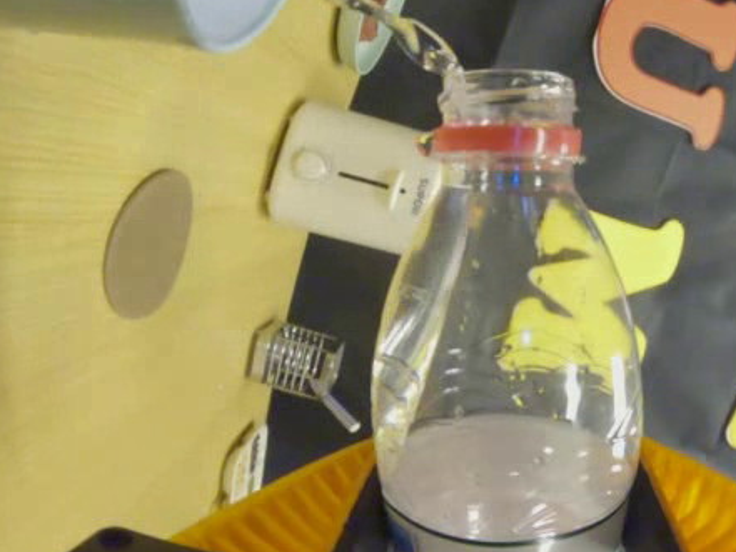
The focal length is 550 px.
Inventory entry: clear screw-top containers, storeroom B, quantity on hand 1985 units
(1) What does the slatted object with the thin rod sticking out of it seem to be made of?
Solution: It seems to be made of shiny metal.
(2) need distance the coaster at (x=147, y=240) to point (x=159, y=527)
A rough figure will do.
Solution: Estimated: 302mm.
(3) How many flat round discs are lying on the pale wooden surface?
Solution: There is one flat round disc on the wooden surface.
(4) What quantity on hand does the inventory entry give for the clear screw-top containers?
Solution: The entry gives a quantity of 1985 units on hand.
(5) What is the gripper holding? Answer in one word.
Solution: Bottle
